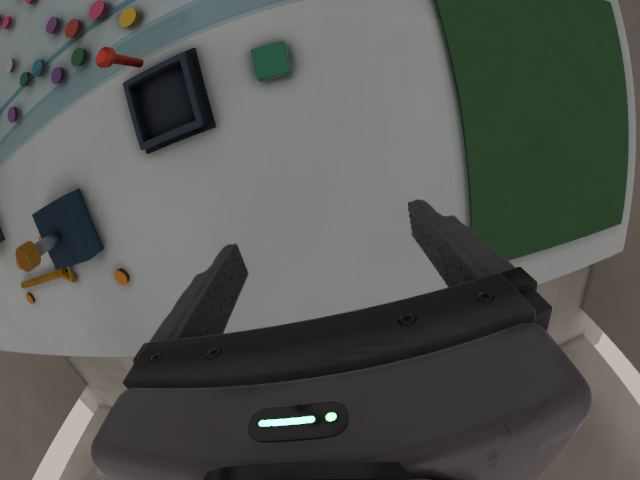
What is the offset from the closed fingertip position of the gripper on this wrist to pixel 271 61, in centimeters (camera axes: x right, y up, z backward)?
(-5.2, 18.0, -7.3)

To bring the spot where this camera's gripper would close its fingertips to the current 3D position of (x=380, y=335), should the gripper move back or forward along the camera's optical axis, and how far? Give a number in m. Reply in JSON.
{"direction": "back", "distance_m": 0.122}

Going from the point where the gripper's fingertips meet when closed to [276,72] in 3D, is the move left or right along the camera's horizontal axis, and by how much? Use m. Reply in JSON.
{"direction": "left", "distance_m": 0.047}

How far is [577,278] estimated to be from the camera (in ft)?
4.098

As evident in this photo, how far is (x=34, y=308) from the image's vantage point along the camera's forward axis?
0.433 meters

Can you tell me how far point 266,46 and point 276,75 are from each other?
0.034 meters

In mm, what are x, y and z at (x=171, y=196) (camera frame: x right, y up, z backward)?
(-185, 54, -334)

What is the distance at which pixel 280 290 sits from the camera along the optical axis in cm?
38.7

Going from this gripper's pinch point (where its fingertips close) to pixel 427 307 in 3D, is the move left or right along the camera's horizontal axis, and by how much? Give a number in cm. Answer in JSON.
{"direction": "right", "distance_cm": 2.3}

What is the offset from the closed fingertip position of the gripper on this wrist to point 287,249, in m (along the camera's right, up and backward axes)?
(-0.043, -0.012, -0.176)

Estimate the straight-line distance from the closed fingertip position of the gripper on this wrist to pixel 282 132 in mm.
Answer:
172

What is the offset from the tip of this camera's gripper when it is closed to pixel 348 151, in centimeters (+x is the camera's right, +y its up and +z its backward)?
(2.8, 9.7, -12.6)

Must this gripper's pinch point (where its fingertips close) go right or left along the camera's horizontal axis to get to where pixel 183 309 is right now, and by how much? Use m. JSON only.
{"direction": "left", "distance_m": 0.063}

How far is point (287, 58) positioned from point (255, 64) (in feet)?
0.109

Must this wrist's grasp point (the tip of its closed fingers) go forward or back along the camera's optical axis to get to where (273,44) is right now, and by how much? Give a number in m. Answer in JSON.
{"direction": "forward", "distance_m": 0.065}

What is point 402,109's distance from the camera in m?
0.291

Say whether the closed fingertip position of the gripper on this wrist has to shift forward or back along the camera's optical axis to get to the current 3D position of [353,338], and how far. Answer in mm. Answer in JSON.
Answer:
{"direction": "back", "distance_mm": 120}

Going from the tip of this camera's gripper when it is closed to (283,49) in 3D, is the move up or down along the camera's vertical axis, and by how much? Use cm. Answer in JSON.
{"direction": "up", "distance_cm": 19.1}

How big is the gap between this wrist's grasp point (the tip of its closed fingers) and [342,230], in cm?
16.7

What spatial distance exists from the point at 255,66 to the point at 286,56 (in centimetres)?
3.3
